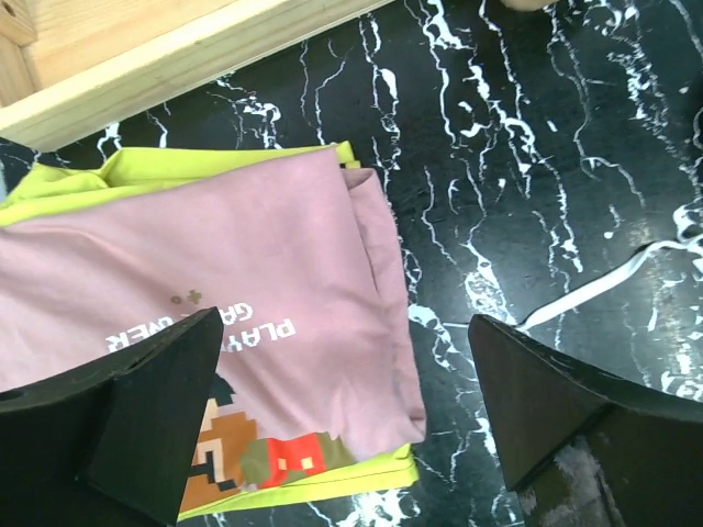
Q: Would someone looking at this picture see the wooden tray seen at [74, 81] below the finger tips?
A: No.
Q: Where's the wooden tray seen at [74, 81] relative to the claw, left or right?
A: Left.
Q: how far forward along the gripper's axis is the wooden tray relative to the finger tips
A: Approximately 223 mm.
